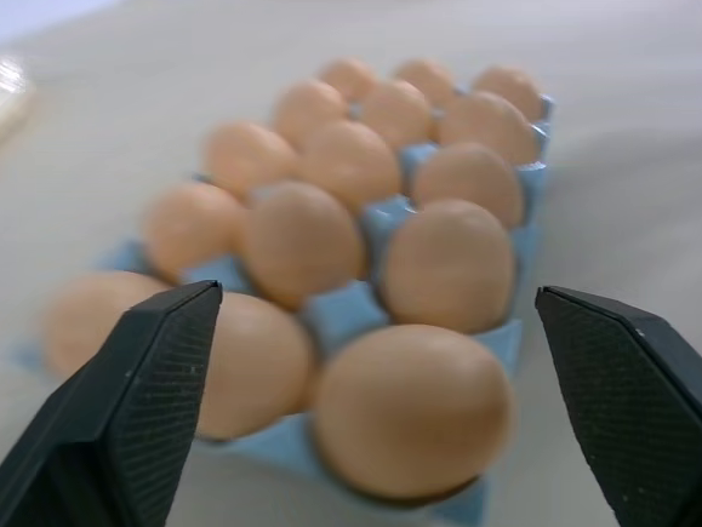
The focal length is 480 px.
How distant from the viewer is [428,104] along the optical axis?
0.233 metres

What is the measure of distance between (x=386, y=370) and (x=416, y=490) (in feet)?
0.086

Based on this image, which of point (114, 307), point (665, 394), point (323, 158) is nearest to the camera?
point (665, 394)

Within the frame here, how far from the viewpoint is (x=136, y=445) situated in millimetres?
62

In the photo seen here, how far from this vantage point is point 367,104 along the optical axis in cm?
22.6

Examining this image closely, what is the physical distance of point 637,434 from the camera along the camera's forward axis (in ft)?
0.228

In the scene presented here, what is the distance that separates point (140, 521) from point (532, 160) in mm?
201

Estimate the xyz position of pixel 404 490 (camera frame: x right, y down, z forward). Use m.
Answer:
(0.011, 0.049, 0.102)

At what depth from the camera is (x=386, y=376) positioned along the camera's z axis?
10.8cm

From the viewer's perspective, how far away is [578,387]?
86 mm

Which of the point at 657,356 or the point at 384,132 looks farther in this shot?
the point at 384,132

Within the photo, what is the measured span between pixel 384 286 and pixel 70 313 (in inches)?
3.72

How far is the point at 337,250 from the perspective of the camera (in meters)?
0.155

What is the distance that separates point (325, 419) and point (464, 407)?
32 millimetres

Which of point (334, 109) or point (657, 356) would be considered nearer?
point (657, 356)

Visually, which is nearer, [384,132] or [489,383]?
[489,383]

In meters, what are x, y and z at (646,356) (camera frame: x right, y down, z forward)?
(0.042, 0.013, 0.067)

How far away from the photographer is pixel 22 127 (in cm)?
39.1

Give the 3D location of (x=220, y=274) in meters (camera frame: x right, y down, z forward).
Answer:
(-0.044, 0.004, 0.160)

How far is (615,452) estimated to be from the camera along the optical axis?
7.5 cm

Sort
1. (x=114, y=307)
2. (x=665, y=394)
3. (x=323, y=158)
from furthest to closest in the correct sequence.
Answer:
(x=323, y=158) → (x=114, y=307) → (x=665, y=394)

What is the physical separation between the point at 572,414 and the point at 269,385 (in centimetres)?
7.0

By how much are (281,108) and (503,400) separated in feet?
0.590
